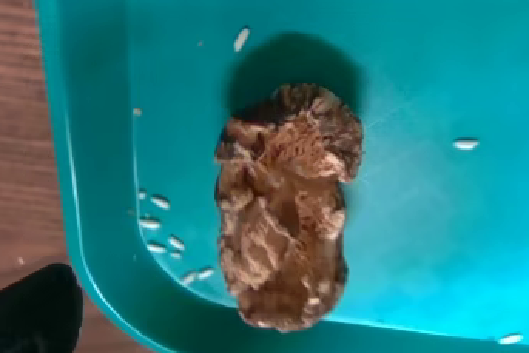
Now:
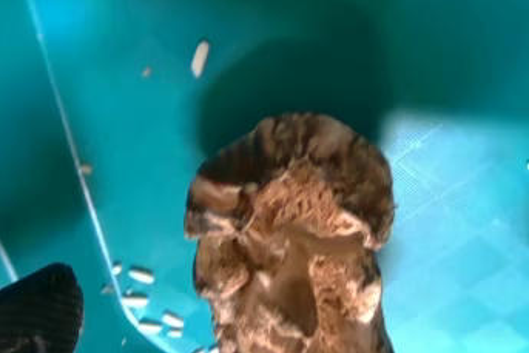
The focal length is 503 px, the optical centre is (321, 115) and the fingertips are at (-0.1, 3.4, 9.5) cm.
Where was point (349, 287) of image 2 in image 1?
[324, 211]
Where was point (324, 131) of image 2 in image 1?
[324, 96]
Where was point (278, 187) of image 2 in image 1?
[285, 133]
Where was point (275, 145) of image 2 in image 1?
[290, 100]
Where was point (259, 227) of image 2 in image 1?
[266, 163]
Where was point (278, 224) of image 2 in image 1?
[280, 161]
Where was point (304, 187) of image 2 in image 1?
[302, 135]
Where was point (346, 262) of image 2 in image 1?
[323, 195]
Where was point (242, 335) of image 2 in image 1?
[245, 236]
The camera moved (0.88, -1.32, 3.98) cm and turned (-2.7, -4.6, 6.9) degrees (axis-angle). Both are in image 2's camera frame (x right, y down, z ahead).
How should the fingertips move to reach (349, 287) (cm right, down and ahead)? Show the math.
In image 1: (324, 211)
Lens distortion: small
Without the rotation = (324, 211) rotated by (2.7, 4.6, -6.9) degrees = (374, 184)
Shift in y = 184 − 287 = -103 px
Pixels from centre = 184 − 115 = 69 px
Depth = (focal length × move down − pixels from centre × move ahead) / shift = (503 × (-1.32) − 69 × 3.98) / (-103) = (-663.96 − 274.62) / (-103) = -938.58 / (-103) = 9.1 cm
Right of the camera = (x − centre x) × depth / focal length = (349 − 321) × 9.1 / 503 = 0.5 cm
Down from the camera = (y − centre y) × depth / focal length = (287 − 115) × 9.1 / 503 = 3.1 cm
Offset = (right, down, depth) − fingertips = (0.5, 3.1, 9.1) − (-0.1, 3.4, 9.5) = (0.6, -0.3, -0.4) cm
Between the fingers? yes
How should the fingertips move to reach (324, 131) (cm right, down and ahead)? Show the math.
In image 1: (324, 96)
Lens distortion: small
Without the rotation = (324, 96) rotated by (2.7, 4.6, -6.9) degrees = (361, 69)
Shift in y = 69 − 131 = -62 px
Pixels from centre = 69 − 115 = -46 px
Depth = (focal length × move down − pixels from centre × move ahead) / shift = (503 × (-1.32) − (-46) × 3.98) / (-62) = (-663.96 − (-183.08)) / (-62) = -480.88 / (-62) = 7.8 cm
Right of the camera = (x − centre x) × depth / focal length = (324 − 321) × 7.8 / 503 = 0.0 cm
Down from the camera = (y − centre y) × depth / focal length = (131 − 115) × 7.8 / 503 = 0.2 cm
Offset = (right, down, depth) − fingertips = (0.0, 0.2, 7.8) − (-0.1, 3.4, 9.5) = (0.1, -3.2, -1.7) cm
Between the fingers? no
